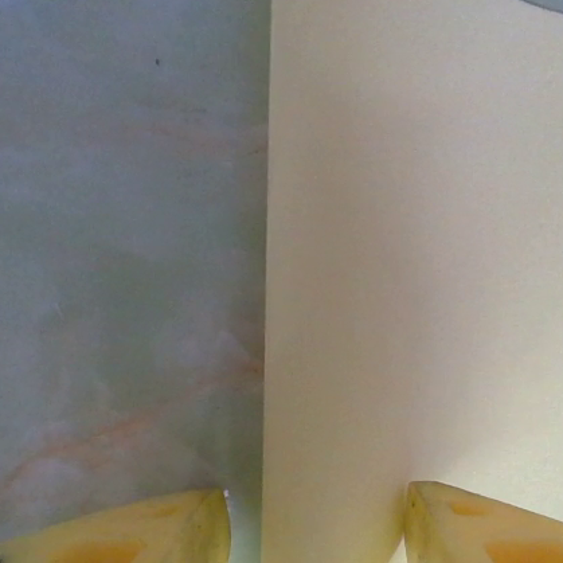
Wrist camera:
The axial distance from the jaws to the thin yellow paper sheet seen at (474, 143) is 25 mm.
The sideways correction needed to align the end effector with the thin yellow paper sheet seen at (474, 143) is 28 mm right.
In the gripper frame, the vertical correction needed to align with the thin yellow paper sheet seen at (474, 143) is 53 mm up.
